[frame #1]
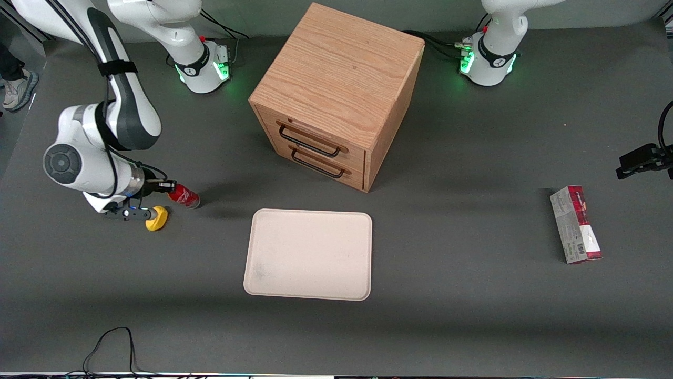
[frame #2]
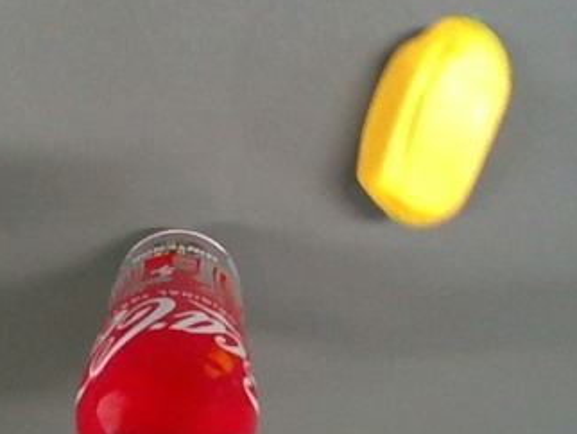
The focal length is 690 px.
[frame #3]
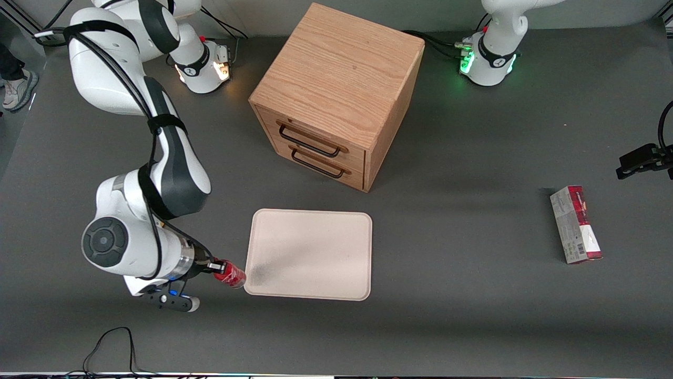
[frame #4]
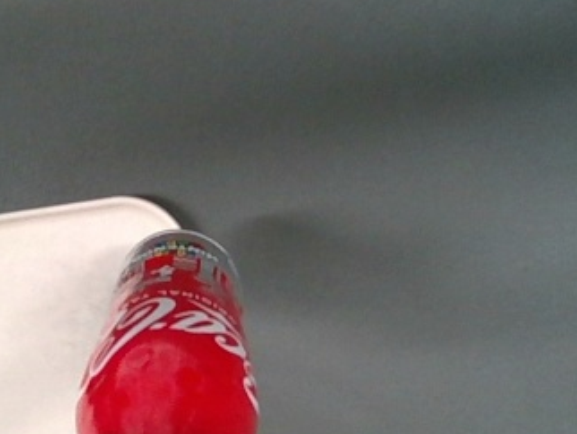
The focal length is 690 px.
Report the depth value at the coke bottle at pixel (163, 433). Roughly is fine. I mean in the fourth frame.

15 centimetres

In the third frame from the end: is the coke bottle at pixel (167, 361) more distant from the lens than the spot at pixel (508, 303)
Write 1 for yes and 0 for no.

0

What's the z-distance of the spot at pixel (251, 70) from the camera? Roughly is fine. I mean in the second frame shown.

29 centimetres

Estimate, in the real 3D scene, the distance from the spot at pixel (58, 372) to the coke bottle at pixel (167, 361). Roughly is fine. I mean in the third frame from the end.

17 centimetres

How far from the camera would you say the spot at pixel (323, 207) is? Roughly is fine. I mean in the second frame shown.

32 centimetres

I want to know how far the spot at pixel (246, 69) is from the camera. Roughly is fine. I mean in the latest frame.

35 centimetres

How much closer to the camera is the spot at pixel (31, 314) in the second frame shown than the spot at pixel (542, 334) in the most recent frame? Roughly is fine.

7 centimetres

